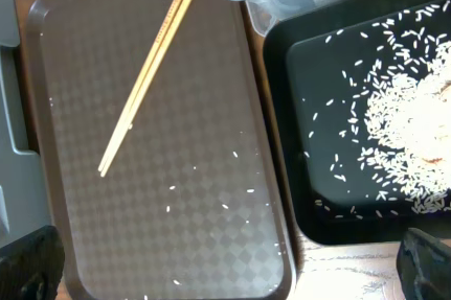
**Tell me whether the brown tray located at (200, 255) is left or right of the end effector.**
left

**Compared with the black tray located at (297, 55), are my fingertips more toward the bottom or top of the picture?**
bottom

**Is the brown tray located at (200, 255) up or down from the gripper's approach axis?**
down

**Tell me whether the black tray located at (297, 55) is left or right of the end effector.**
right

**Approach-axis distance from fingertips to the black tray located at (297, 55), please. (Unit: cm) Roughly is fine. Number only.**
25

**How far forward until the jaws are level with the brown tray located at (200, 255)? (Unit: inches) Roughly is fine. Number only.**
8

